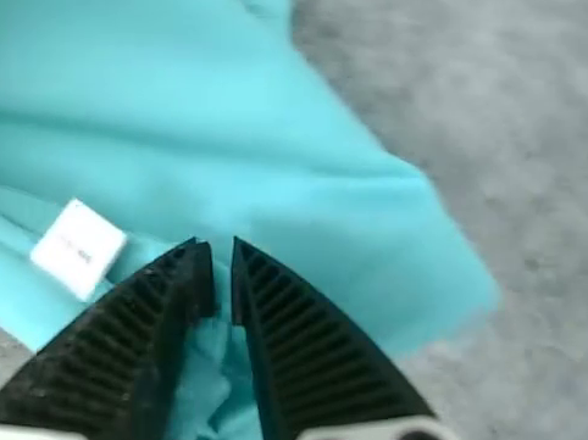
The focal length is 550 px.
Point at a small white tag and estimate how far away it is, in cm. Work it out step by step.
Pixel: (78, 248)
Opposite edges: (51, 226), (106, 269)
Apparent span = √((106 − 51)² + (269 − 226)²) = 70 px
Actual span ≈ 1.9 cm
Distance = focal length × actual span / apparent span = 550 × 1.9 / 70 = 14.9 cm
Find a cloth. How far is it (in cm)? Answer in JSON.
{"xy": [40, 59], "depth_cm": 14.1}
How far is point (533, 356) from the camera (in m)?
0.179
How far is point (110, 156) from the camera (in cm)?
15.2
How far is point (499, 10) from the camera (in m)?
0.139
